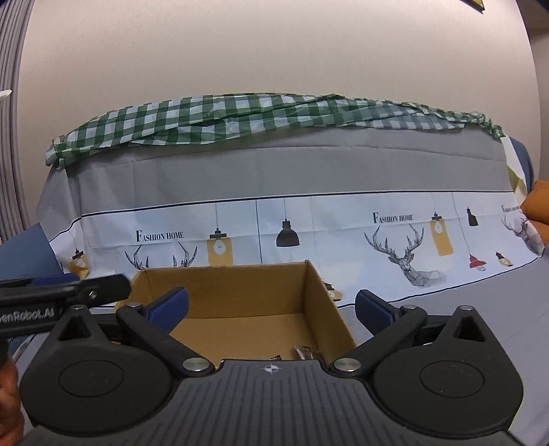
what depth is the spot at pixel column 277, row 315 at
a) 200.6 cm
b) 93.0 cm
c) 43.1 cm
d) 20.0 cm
c
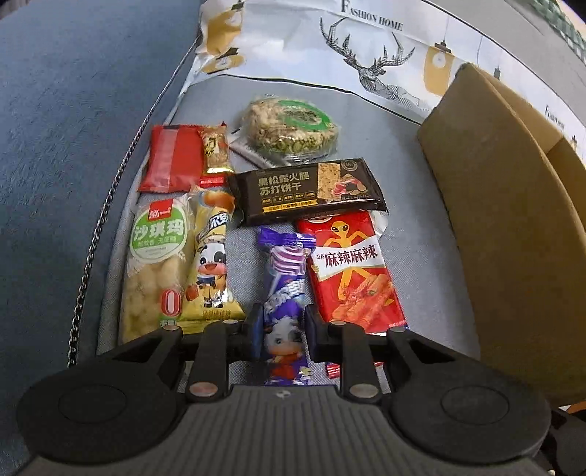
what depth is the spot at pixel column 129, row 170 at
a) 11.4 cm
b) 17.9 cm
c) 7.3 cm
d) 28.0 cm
b
